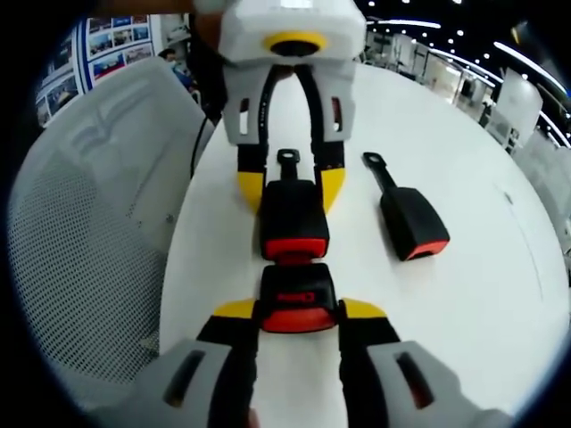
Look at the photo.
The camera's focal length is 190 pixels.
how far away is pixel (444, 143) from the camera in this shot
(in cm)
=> 29.3
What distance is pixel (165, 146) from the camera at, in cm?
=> 19.5
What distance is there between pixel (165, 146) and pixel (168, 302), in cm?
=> 19.1
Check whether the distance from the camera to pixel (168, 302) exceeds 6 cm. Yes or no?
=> Yes
